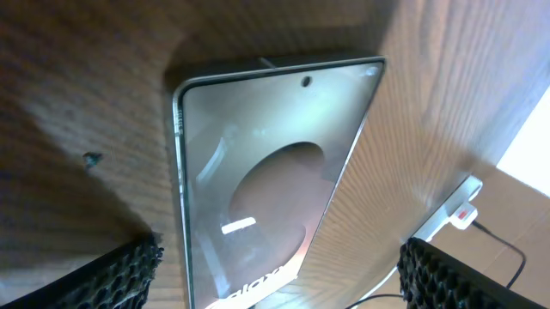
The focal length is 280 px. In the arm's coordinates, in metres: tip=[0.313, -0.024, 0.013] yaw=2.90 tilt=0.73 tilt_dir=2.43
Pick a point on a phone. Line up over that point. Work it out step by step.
Phone: pixel (268, 117)
Going straight down, the gripper lands at: (242, 214)
Gap right in the picture ≈ 0.012 m
Gap up in the picture ≈ 0.041 m
Picture right, in the arm's axes = (cos(yaw), sin(yaw)) = (cos(2.90), sin(2.90)) = (-0.971, 0.239)
Picture up, in the arm's axes = (-sin(yaw), cos(yaw)) = (-0.239, -0.971)
Move = gap right × picture right + gap up × picture up = 0.012 × (-0.971, 0.239) + 0.041 × (-0.239, -0.971) = (-0.021, -0.037) m
Goal = tip + move = (0.313, -0.024) + (-0.021, -0.037) = (0.292, -0.061) m
Length of the move = √((-0.021)² + (-0.037)²) = 0.043 m
Lined up before the move (within 0.02 m)? 0.043 ≥ 0.02, so no
